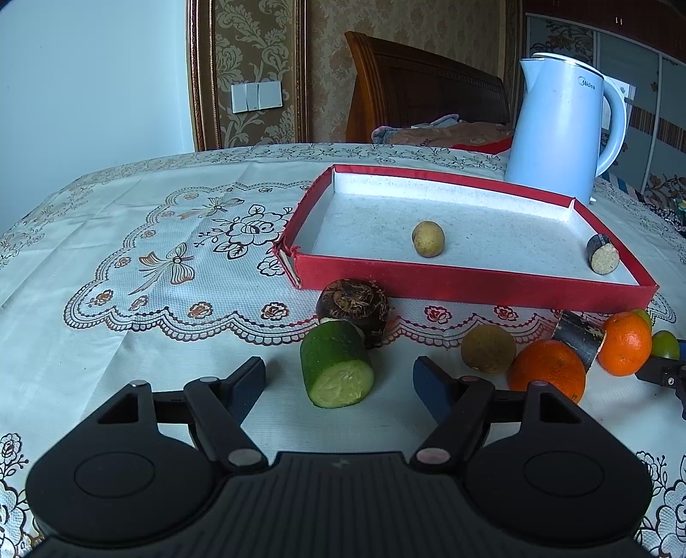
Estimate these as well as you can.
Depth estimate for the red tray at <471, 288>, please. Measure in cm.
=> 20.1 centimetres.
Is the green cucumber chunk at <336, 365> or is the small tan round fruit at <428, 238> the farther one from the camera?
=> The small tan round fruit.
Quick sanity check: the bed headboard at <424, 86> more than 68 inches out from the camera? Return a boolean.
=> False
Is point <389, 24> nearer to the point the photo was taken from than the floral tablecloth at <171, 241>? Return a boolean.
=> False
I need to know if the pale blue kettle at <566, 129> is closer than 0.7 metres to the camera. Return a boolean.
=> True
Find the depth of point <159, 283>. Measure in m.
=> 0.224 metres.
